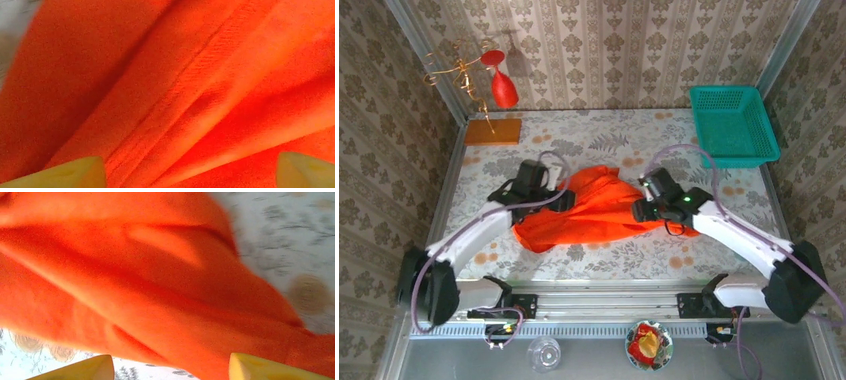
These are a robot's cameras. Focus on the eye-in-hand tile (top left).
Question: How far do the arm's fingertips sit from the shirt at pixel (205, 55)?
Answer: 0.091 metres.

